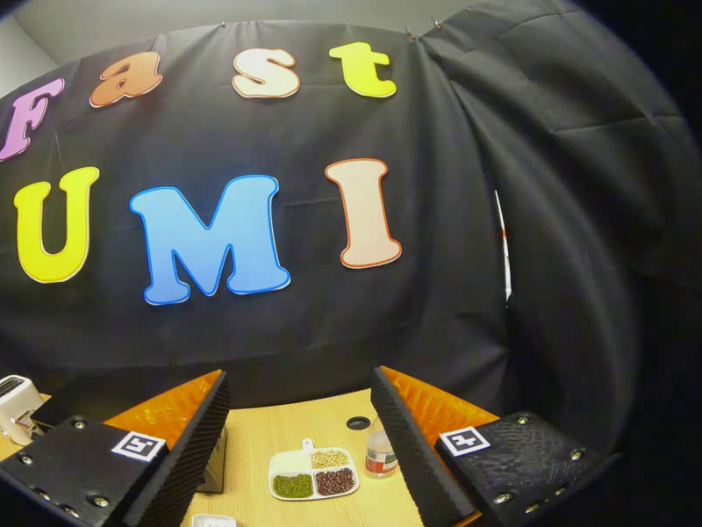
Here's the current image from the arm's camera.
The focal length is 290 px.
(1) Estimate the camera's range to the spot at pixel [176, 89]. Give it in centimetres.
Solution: 48.1
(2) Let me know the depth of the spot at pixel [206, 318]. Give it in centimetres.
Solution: 54.4
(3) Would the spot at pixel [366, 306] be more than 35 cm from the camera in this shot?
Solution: Yes
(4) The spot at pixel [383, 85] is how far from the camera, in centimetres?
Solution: 68.6
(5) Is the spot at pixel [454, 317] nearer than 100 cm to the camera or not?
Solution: Yes
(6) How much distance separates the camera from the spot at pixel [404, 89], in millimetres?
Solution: 708
